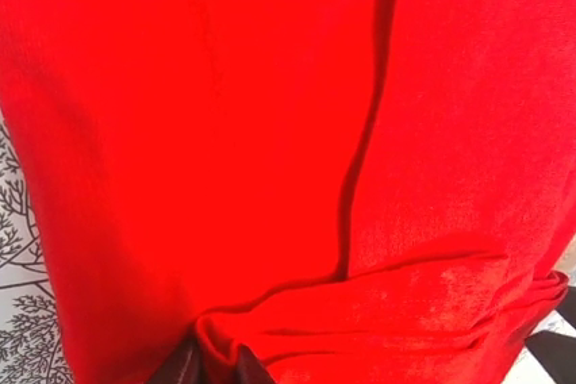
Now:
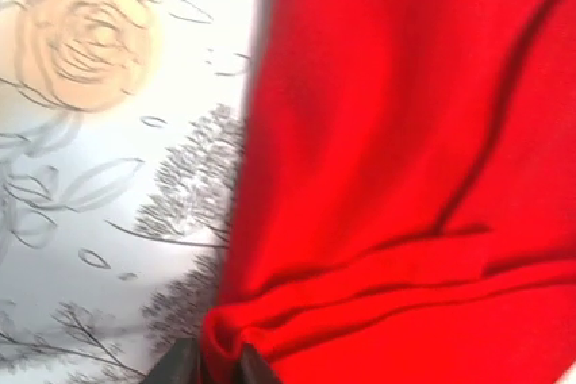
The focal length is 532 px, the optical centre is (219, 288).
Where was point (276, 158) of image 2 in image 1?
[59, 169]
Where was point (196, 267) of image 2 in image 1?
[17, 309]
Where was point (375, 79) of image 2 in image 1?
[174, 32]
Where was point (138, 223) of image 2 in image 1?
out of view
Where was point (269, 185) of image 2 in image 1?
[65, 204]
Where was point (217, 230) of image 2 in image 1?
[25, 264]
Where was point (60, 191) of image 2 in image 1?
out of view
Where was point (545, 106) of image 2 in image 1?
[455, 14]
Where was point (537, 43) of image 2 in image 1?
out of view
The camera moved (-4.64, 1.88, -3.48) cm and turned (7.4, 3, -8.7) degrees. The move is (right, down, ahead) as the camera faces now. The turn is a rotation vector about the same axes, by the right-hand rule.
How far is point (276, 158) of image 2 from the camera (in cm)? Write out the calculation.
Match in image 1: (59, 169)
Lens distortion: small
Without the rotation = (59, 169) rotated by (-7.4, -3, 8.7) degrees = (47, 213)
Shift in x = 47 − 276 = -229 px
Pixels from centre = 47 − 219 = -172 px
Depth = (focal length × move right − pixels from centre × move ahead) ÷ shift = (532 × (-4.64) − (-172) × (-3.48)) ÷ (-229) = (-2468.48 − 598.56) ÷ (-229) = -3067.04 ÷ (-229) = 13.4 cm
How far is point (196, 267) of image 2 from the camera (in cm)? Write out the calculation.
Match in image 1: (17, 309)
Lens distortion: small
Without the rotation = (17, 309) rotated by (-7.4, -3, 8.7) degrees = (-24, 345)
Shift in x = -24 − 196 = -220 px
Pixels from centre = -24 − 219 = -243 px
Depth = (focal length × move right − pixels from centre × move ahead) ÷ shift = (532 × (-4.64) − (-243) × (-3.48)) ÷ (-220) = (-2468.48 − 845.64) ÷ (-220) = -3314.12 ÷ (-220) = 15.1 cm
